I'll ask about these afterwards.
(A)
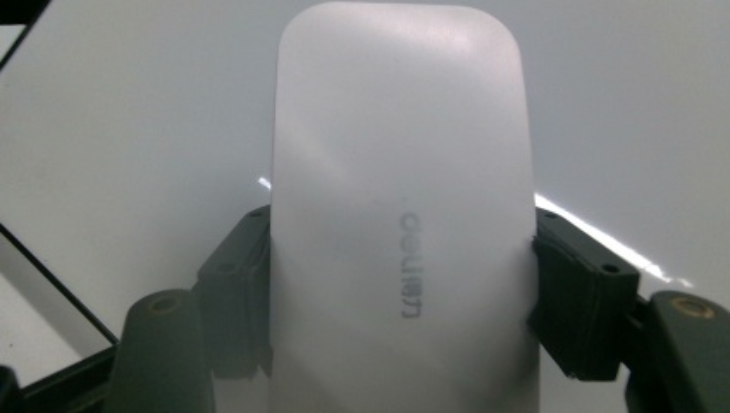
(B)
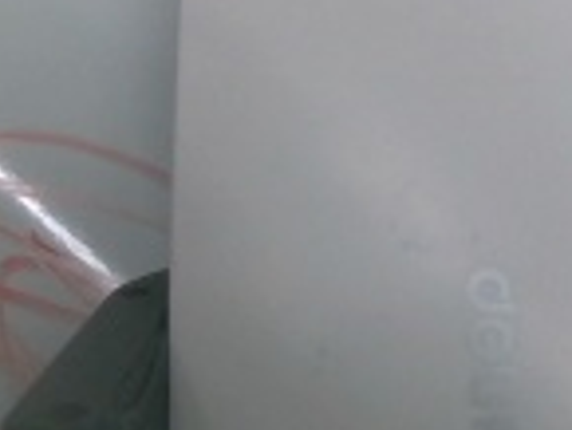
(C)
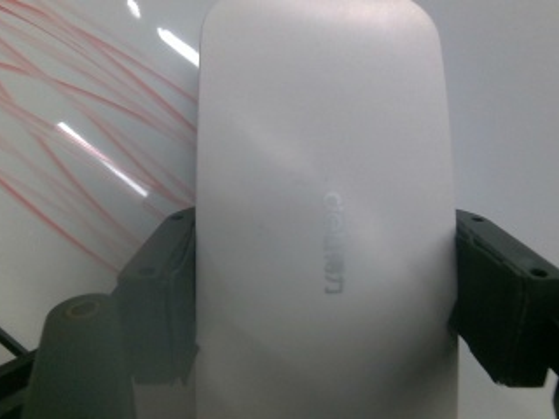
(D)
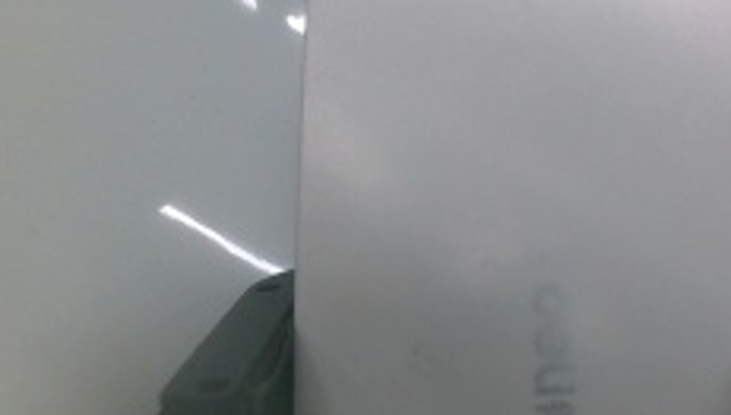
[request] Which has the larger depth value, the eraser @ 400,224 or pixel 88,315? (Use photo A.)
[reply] pixel 88,315
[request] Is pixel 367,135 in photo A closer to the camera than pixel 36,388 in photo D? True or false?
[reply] True
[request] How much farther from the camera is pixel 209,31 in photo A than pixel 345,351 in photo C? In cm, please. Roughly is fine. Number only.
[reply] 8
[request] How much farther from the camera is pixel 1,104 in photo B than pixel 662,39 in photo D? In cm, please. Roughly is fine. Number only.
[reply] 3
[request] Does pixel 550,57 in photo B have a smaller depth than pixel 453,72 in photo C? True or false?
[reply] True
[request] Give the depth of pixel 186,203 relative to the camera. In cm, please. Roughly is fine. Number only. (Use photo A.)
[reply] 15
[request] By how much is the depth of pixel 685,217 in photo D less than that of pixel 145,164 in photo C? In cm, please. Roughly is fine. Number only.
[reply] 4
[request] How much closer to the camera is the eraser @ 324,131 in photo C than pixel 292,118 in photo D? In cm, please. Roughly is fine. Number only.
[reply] 8
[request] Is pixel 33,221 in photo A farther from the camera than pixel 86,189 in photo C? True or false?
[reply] True
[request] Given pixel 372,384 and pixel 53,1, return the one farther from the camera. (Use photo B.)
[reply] pixel 53,1
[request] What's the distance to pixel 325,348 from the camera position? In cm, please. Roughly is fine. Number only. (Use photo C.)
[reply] 8
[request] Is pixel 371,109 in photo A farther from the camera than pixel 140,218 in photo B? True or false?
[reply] False
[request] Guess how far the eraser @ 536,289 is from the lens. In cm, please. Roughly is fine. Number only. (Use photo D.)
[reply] 8
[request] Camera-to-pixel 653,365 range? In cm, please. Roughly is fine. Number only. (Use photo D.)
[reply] 7
